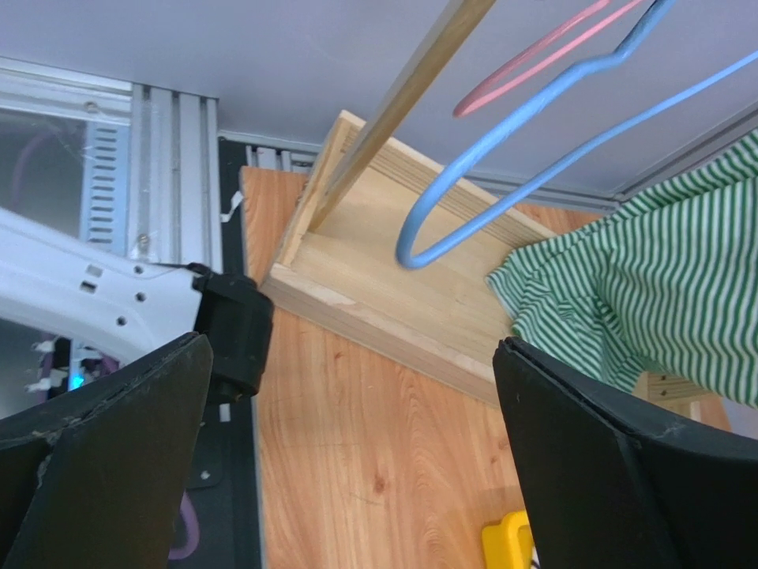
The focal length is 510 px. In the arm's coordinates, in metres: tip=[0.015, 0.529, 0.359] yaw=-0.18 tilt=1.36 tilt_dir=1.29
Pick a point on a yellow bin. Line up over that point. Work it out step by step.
Yellow bin: at (505, 536)
Spot straight below the gripper: (188, 465)
Gap right in the image ≈ 0.280 m
Gap up in the image ≈ -0.056 m
Image right, in the arm's axes = (cos(yaw), sin(yaw)) = (cos(-0.18), sin(-0.18)) = (0.984, -0.179)
Image up, in the arm's axes = (-sin(yaw), cos(yaw)) = (0.179, 0.984)
Move = gap right × image right + gap up × image up = 0.280 × (0.984, -0.179) + (-0.056) × (0.179, 0.984) = (0.265, -0.105) m
Target = tip + move = (0.015, 0.529) + (0.265, -0.105) = (0.280, 0.424) m
Distance to move = √(0.265² + (-0.105)²) = 0.285 m
Lined up to begin with (within 0.02 m)? 0.285 ≥ 0.02, so no
